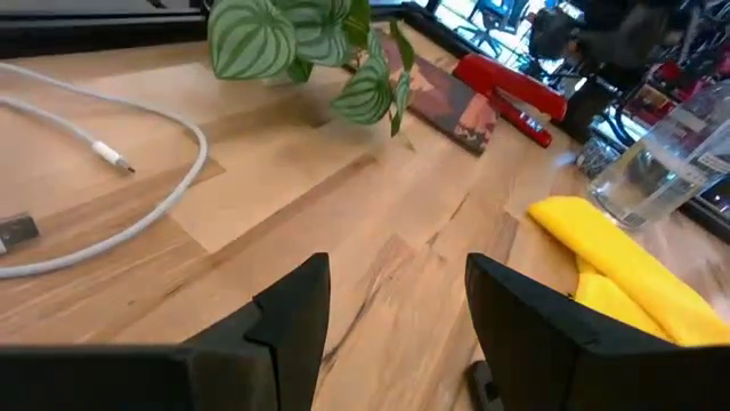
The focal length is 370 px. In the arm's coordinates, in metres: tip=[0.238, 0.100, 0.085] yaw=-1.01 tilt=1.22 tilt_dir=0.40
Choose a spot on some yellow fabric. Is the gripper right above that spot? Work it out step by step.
Yellow fabric: at (566, 215)
Where the gripper would land: (308, 392)
Error right in the image ≈ 0.248 m
Error up in the image ≈ 0.215 m
Image right, in the arm's axes = (cos(yaw), sin(yaw)) = (cos(-1.01), sin(-1.01)) = (0.532, -0.847)
Image up, in the arm's axes = (-sin(yaw), cos(yaw)) = (0.847, 0.532)
Move = error right * image right + error up * image up = 0.248 * (0.532, -0.847) + 0.215 * (0.847, 0.532) = (0.314, -0.096) m
Goal = tip + move = (0.238, 0.100) + (0.314, -0.096) = (0.552, 0.004) m
Distance to move = sqrt(0.314^2 + (-0.096)^2) = 0.328 m
Lined up (within 0.02 m)? 0.328 >= 0.02, so no
